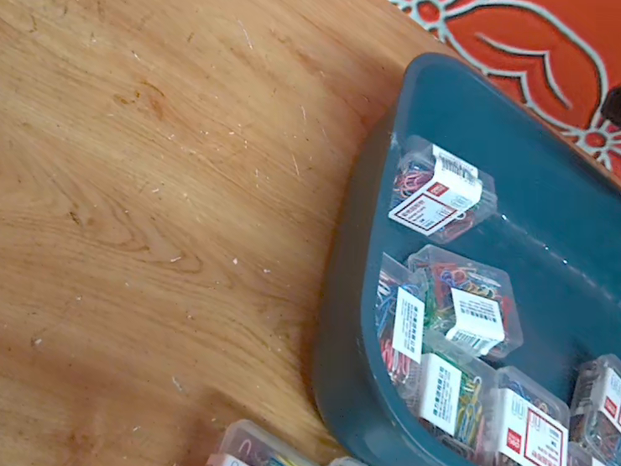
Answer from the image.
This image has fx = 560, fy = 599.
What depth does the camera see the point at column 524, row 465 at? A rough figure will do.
Around 30 centimeters.

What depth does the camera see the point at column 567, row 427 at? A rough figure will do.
Around 34 centimeters.

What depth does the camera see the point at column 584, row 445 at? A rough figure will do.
Around 35 centimeters.

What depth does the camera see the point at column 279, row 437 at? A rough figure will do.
Around 26 centimeters.

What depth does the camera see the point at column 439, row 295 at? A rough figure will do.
Around 33 centimeters.

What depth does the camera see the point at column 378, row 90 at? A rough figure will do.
Around 44 centimeters.

